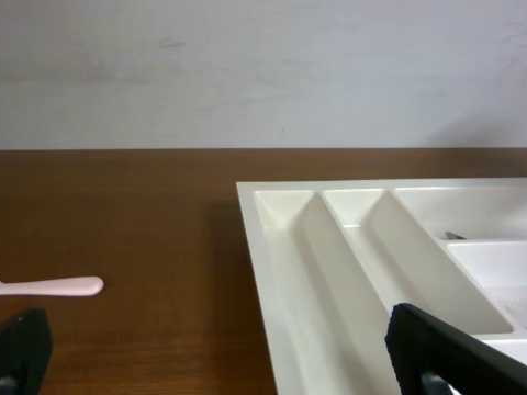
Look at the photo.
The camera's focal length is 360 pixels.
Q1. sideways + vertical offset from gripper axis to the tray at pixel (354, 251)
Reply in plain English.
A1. The in-plane displacement from the gripper axis to the tray at pixel (354, 251) amounts to 0.118 m to the right and 0.110 m down.

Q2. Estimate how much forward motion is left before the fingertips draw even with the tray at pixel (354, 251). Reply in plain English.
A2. The tray is 0.193 m ahead.

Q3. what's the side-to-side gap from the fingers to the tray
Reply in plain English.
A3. 0.118 m to the right to line up with the tray.

